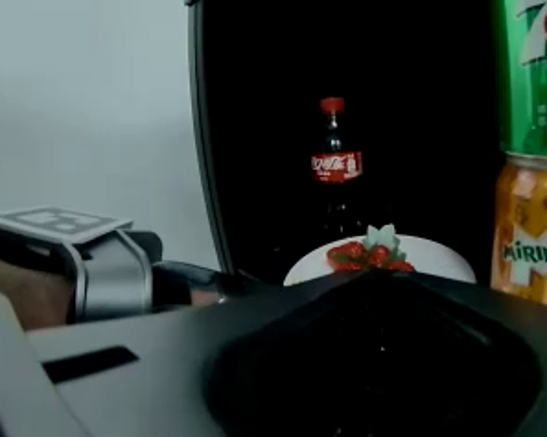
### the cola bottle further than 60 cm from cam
No

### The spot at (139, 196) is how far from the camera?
56.9 cm

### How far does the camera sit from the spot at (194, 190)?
62.3 cm

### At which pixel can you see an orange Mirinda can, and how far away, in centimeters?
(540, 225), 9.0 cm

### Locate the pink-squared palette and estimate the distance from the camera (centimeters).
No pink-squared palette in this image

